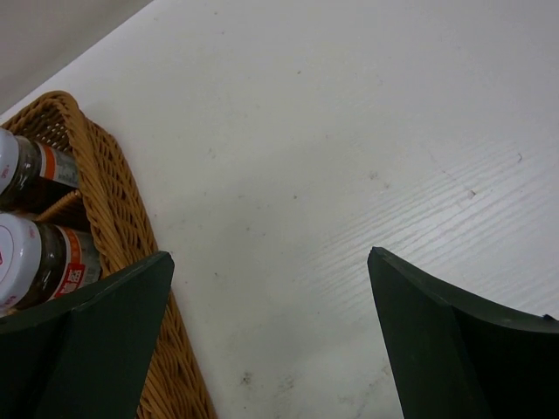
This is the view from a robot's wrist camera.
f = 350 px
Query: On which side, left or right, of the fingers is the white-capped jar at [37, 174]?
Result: left
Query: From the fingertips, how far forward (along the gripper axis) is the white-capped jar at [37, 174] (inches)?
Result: approximately 4.4 in
